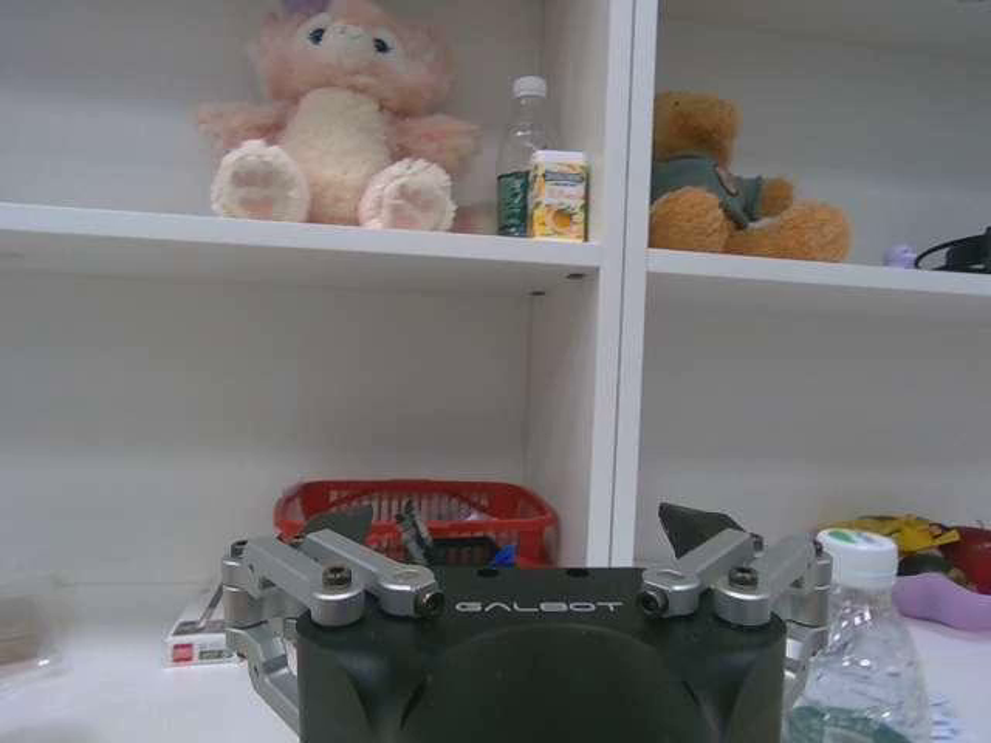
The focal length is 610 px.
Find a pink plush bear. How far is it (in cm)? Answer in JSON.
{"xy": [349, 147], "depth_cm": 52.4}
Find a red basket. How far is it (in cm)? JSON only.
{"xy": [442, 503], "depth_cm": 68.0}
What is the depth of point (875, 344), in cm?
76.7
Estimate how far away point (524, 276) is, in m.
0.532
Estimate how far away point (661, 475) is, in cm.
73.4
